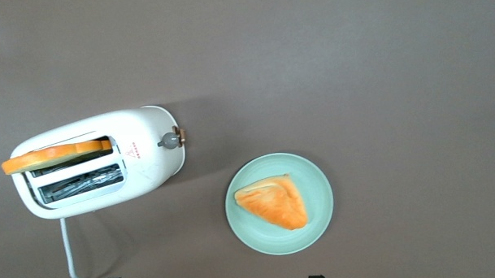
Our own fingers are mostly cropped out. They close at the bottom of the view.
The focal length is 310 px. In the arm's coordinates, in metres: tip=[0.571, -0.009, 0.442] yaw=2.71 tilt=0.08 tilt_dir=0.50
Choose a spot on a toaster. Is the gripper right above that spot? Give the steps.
Toaster: pixel (141, 154)
Going straight down, the gripper lands at: (245, 149)
Gap right in the image ~ -0.139 m
Gap up in the image ~ 0.017 m
Image right, in the arm's axes = (cos(yaw), sin(yaw)) = (cos(2.71), sin(2.71)) = (-0.908, 0.418)
Image up, in the arm's axes = (-sin(yaw), cos(yaw)) = (-0.418, -0.908)
Move = gap right * image right + gap up * image up = -0.139 * (-0.908, 0.418) + 0.017 * (-0.418, -0.908) = (0.119, -0.074) m
Goal = tip + move = (0.571, -0.009) + (0.119, -0.074) = (0.690, -0.083) m
Distance to move = sqrt(0.119**2 + (-0.074)**2) = 0.140 m
Lined up (within 0.02 m)? 0.140 >= 0.02, so no
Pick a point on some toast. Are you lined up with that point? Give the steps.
Toast: pixel (57, 156)
Going straight down, the gripper lands at: (245, 149)
Gap right in the image ~ -0.217 m
Gap up in the image ~ 0.026 m, after correcting for the viewing angle (in raw pixels, the point is below the landing spot)
Image right, in the arm's axes = (cos(yaw), sin(yaw)) = (cos(2.71), sin(2.71)) = (-0.908, 0.418)
Image up, in the arm's axes = (-sin(yaw), cos(yaw)) = (-0.418, -0.908)
Move = gap right * image right + gap up * image up = -0.217 * (-0.908, 0.418) + 0.026 * (-0.418, -0.908) = (0.186, -0.114) m
Goal = tip + move = (0.571, -0.009) + (0.186, -0.114) = (0.757, -0.123) m
Distance to move = sqrt(0.186**2 + (-0.114)**2) = 0.218 m
Lined up (within 0.02 m)? 0.218 >= 0.02, so no
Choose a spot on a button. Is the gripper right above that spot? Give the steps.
Button: pixel (168, 141)
Going straight down, the gripper lands at: (245, 149)
Gap right in the image ~ -0.105 m
Gap up in the image ~ 0.033 m
Image right, in the arm's axes = (cos(yaw), sin(yaw)) = (cos(2.71), sin(2.71)) = (-0.908, 0.418)
Image up, in the arm's axes = (-sin(yaw), cos(yaw)) = (-0.418, -0.908)
Move = gap right * image right + gap up * image up = -0.105 * (-0.908, 0.418) + 0.033 * (-0.418, -0.908) = (0.082, -0.074) m
Goal = tip + move = (0.571, -0.009) + (0.082, -0.074) = (0.653, -0.083) m
Distance to move = sqrt(0.082**2 + (-0.074)**2) = 0.110 m
Lined up (within 0.02 m)? 0.110 >= 0.02, so no
